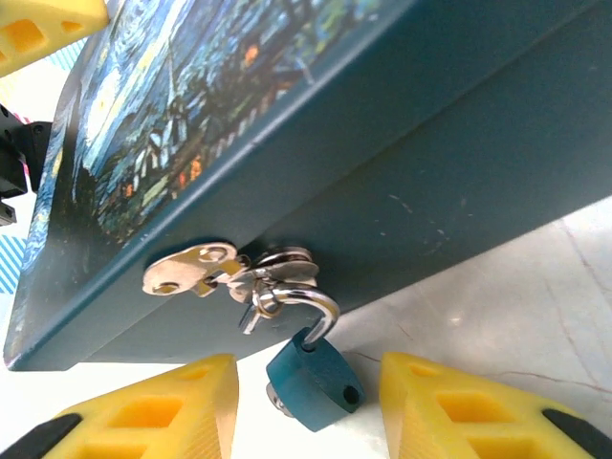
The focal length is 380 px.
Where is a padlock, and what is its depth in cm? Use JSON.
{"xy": [311, 387], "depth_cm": 9.8}
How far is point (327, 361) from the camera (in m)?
0.104
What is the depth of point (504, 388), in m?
0.071
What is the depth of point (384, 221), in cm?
7.5
